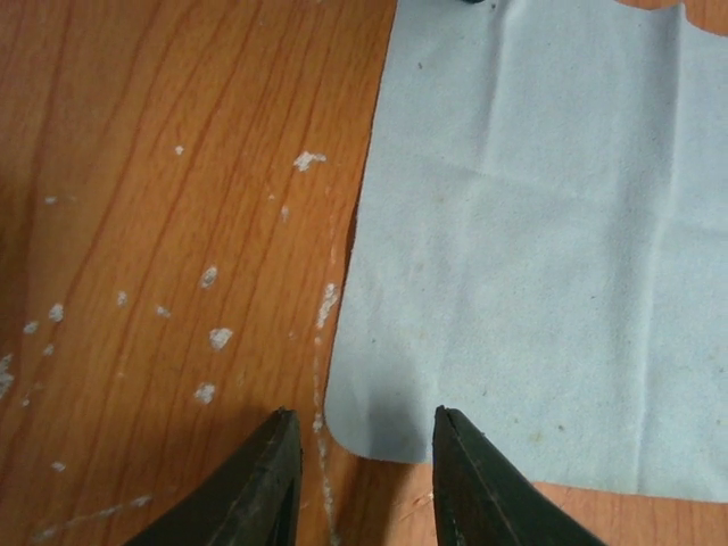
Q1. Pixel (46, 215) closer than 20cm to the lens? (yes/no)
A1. yes

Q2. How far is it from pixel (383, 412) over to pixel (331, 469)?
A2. ~1.7cm

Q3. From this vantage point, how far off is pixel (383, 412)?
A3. ~10.3cm

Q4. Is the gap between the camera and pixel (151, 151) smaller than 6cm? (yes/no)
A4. no

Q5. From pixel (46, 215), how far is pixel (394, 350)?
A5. ~8.2cm

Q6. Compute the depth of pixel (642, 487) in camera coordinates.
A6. ~11.3cm

